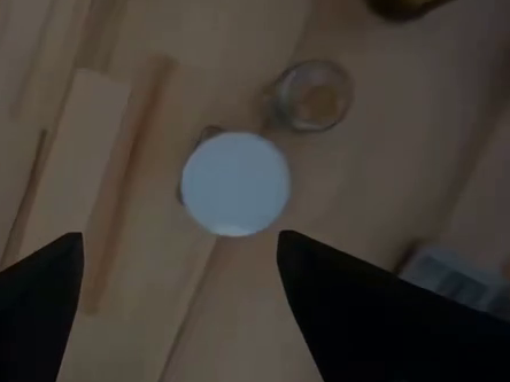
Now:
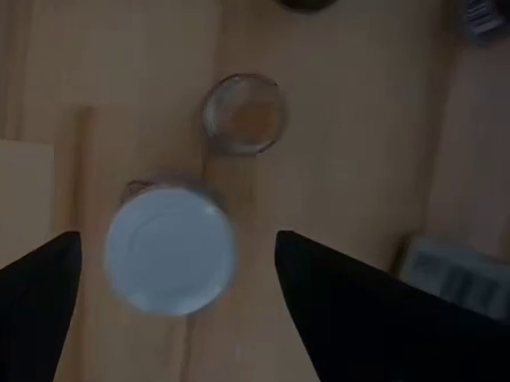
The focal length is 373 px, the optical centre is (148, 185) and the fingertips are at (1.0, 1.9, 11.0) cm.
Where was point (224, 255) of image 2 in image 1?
[278, 198]
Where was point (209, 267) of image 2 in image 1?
[262, 205]
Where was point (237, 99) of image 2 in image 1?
[313, 80]
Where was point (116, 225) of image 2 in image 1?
[194, 158]
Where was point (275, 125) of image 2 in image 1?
[339, 110]
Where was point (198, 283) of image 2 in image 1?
[249, 216]
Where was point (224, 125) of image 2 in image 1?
[295, 100]
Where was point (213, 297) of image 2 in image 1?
[257, 229]
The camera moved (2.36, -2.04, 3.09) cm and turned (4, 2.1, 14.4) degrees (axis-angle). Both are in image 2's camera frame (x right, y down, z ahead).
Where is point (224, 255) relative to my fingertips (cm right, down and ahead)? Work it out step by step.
Same point in image 1: (278, 198)
Lens distortion: small
With the camera's turn undone = (278, 198) rotated by (-4, -2.1, -14.4) degrees = (266, 193)
Parallax in y = 193 − 255 = -62 px
Pixels from centre = 193 − 185 = 8 px
Depth = (focal length × move down − pixels from centre × move ahead) / parallax = (373 × (-2.04) − 8 × 3.09) / (-62) = (-760.92 − 24.72) / (-62) = -785.64 / (-62) = 12.7 cm
Right of the camera = (x − centre x) × depth / focal length = (224 − 148) × 12.7 / 373 = 2.6 cm
Down from the camera = (y − centre y) × depth / focal length = (255 − 185) × 12.7 / 373 = 2.4 cm
Offset = (right, down, depth) − fingertips = (2.6, 2.4, 12.7) − (1.0, 1.9, 11.0) = (1.6, 0.5, 1.7) cm
Would closing now pinch that exact spot? maybe
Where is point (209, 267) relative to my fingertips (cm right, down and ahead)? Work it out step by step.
Same point in image 1: (262, 205)
Lens distortion: small
With the camera's turn undone = (262, 205) rotated by (-4, -2.1, -14.4) degrees = (252, 203)
Parallax in y = 203 − 267 = -64 px
Pixels from centre = 203 − 185 = 18 px
Depth = (focal length × move down − pixels from centre × move ahead) / parallax = (373 × (-2.04) − 18 × 3.09) / (-64) = (-760.92 − 55.62) / (-64) = -816.54 / (-64) = 12.8 cm
Right of the camera = (x − centre x) × depth / focal length = (209 − 148) × 12.8 / 373 = 2.1 cm
Down from the camera = (y − centre y) × depth / focal length = (267 − 185) × 12.8 / 373 = 2.8 cm
Offset = (right, down, depth) − fingertips = (2.1, 2.8, 12.8) − (1.0, 1.9, 11.0) = (1.1, 0.9, 1.8) cm
Would closing now pinch that exact spot? maybe
